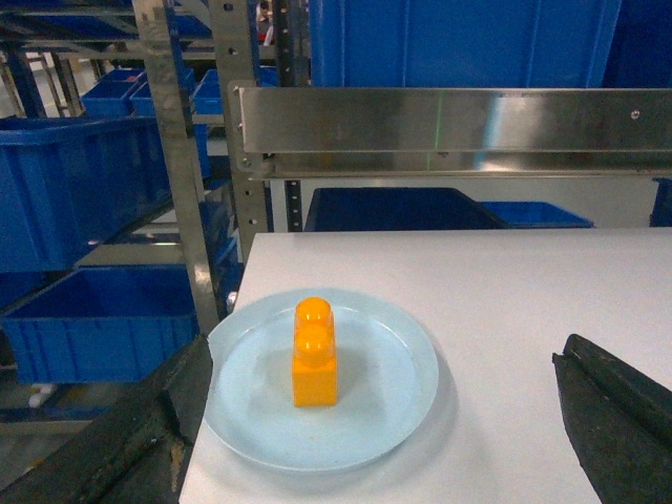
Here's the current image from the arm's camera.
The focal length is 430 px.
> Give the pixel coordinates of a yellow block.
313,352
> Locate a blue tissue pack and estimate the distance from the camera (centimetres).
I don't see a blue tissue pack.
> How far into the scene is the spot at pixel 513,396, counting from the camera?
31.8 centimeters.
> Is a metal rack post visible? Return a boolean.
True
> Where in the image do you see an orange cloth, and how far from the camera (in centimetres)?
I can't spot any orange cloth.
